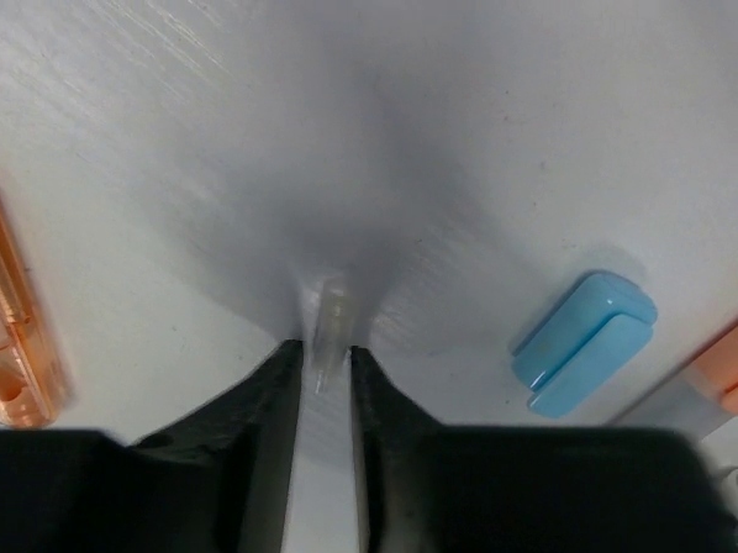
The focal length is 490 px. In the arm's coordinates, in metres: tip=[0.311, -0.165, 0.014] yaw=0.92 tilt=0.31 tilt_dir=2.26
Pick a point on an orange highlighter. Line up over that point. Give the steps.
Orange highlighter: at (695, 401)
Spot straight below the gripper: (322, 346)
Error right in the image ≈ 0.120 m
Error up in the image ≈ -0.017 m
Image right, in the arm's axes = (cos(yaw), sin(yaw)) = (cos(0.92), sin(0.92)) = (0.606, 0.796)
Image up, in the arm's axes = (-sin(yaw), cos(yaw)) = (-0.796, 0.606)
Move = error right × image right + error up × image up = 0.120 × (0.606, 0.796) + (-0.017) × (-0.796, 0.606) = (0.086, 0.085) m
New position = tip + move = (0.311, -0.165) + (0.086, 0.085) = (0.397, -0.080) m
Length of the move = √(0.086² + 0.085²) = 0.121 m
Already lined up (within 0.02 m)? 0.121 ≥ 0.02, so no
